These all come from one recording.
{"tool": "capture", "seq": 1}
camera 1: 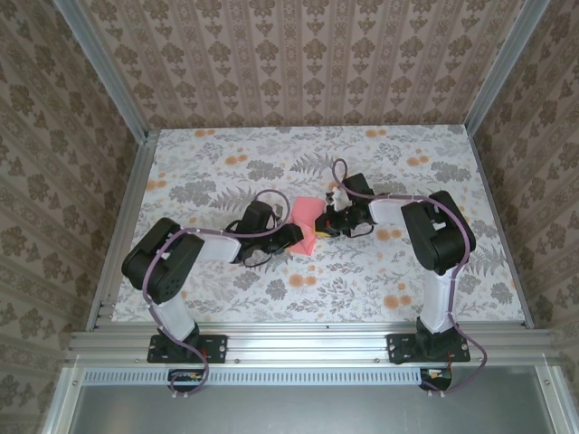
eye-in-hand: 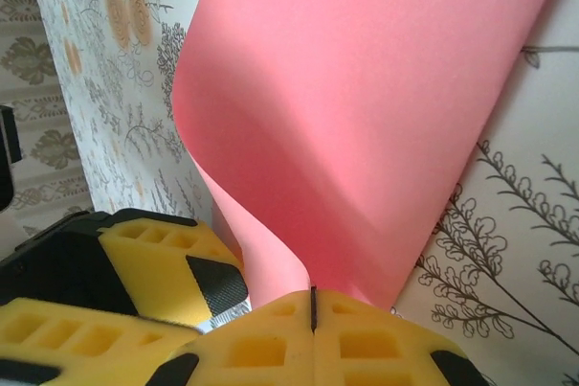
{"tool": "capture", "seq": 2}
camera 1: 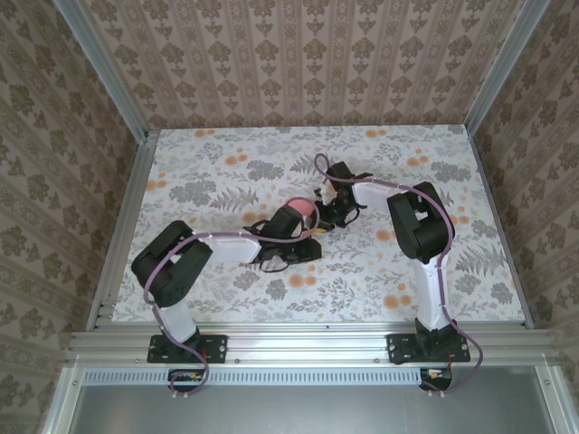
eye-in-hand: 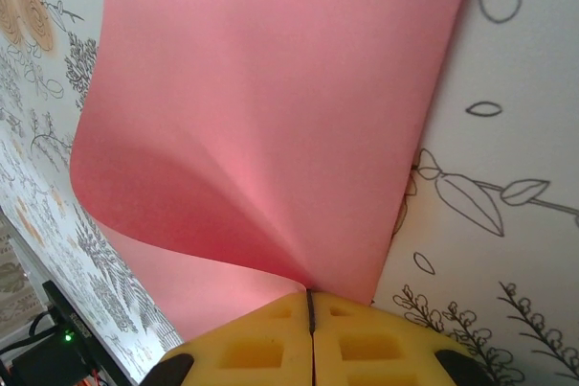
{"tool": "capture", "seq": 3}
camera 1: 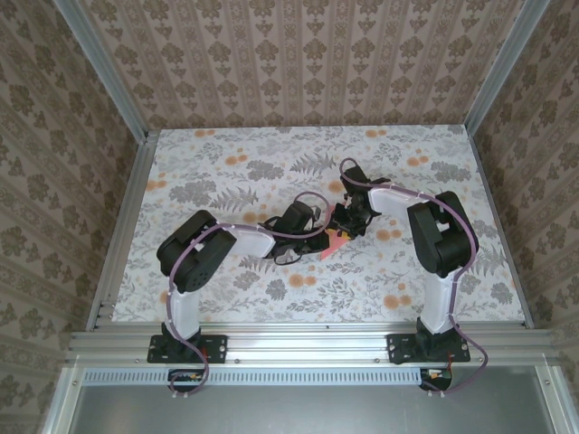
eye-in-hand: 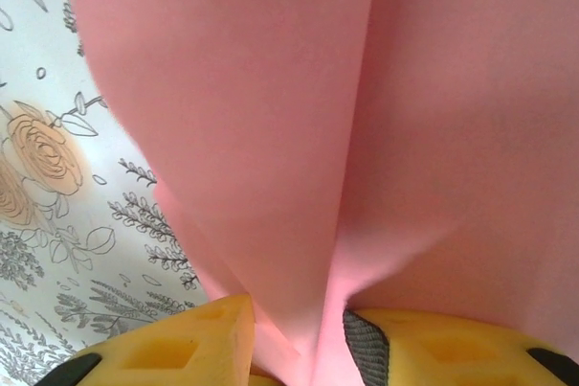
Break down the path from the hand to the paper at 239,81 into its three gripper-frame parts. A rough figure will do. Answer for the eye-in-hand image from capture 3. left by 1 cm, then up by 6 cm, then forward by 0 cm
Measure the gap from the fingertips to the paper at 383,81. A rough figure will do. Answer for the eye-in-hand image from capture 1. 6 cm
